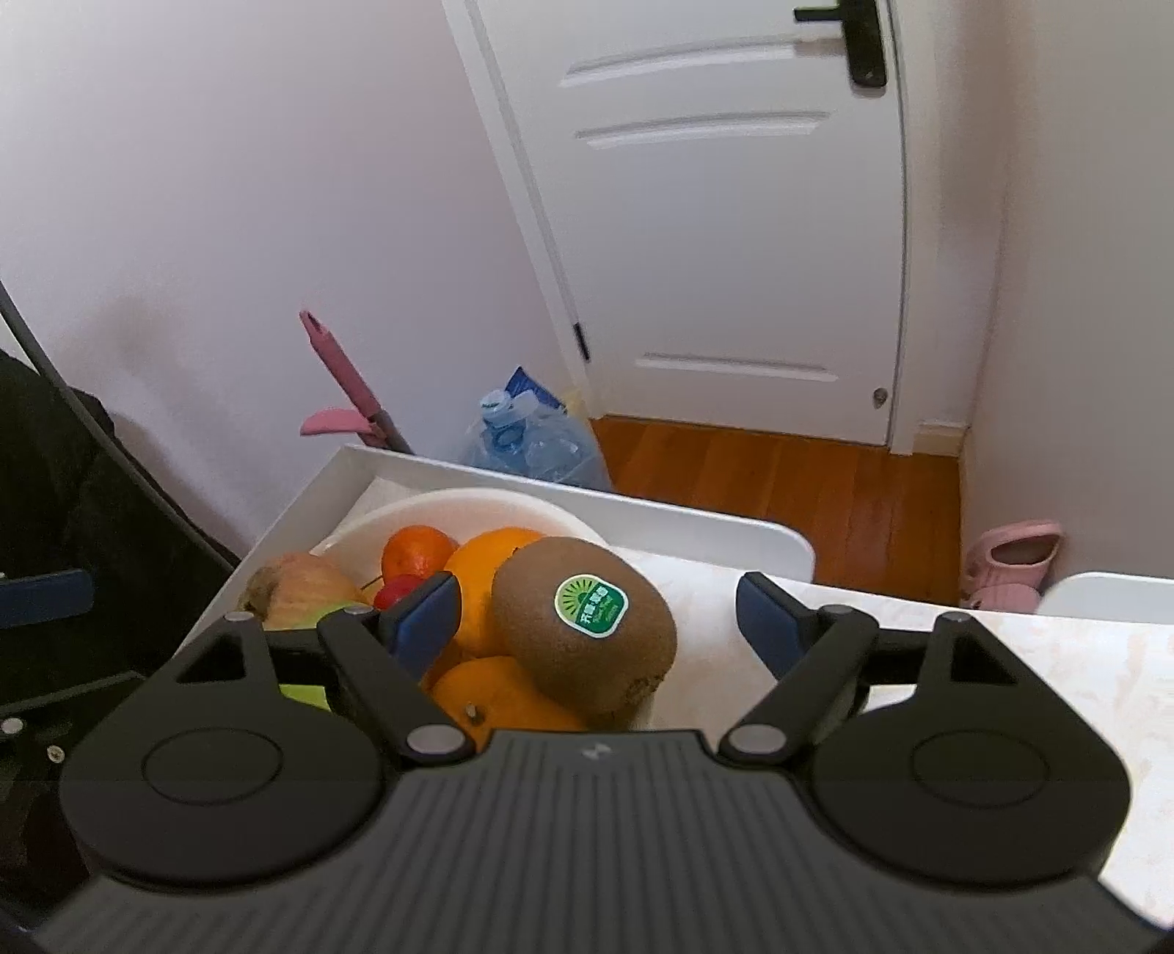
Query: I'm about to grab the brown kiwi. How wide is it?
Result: 61 mm.
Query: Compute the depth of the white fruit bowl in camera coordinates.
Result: 255 mm.
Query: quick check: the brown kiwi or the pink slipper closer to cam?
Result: The brown kiwi.
